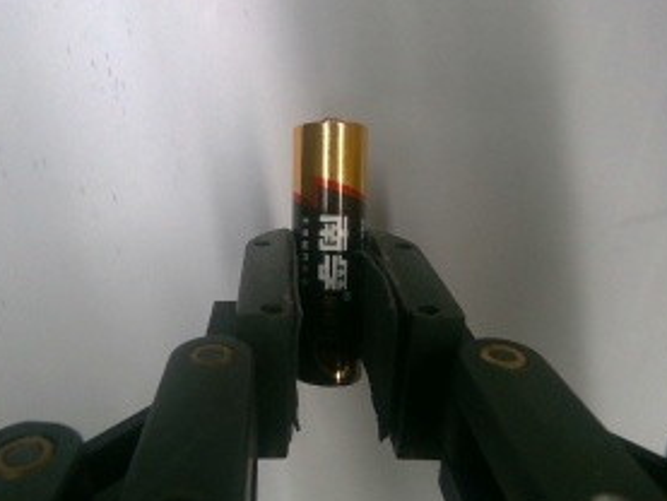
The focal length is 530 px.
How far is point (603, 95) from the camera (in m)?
0.141
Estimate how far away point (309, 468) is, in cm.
15.0
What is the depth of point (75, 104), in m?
0.131
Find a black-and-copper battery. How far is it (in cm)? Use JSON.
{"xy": [331, 140], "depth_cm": 8.1}
